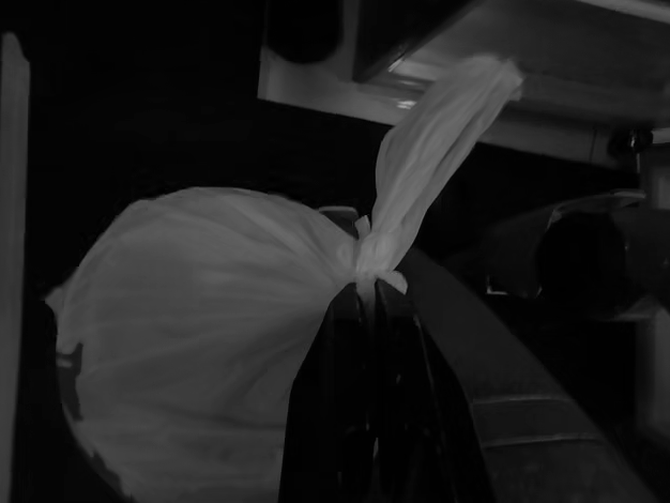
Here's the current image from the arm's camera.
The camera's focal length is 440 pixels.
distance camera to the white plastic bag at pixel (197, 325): 11.6 centimeters
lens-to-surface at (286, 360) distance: 11.5 centimeters
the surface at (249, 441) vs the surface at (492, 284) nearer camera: the surface at (249, 441)
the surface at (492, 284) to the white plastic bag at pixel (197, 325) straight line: 44.5 centimeters
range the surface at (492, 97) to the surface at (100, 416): 13.6 centimeters
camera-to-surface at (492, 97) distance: 11.8 centimeters
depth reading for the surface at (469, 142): 11.8 centimeters
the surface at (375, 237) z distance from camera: 11.1 centimeters
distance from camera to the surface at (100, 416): 11.5 centimeters
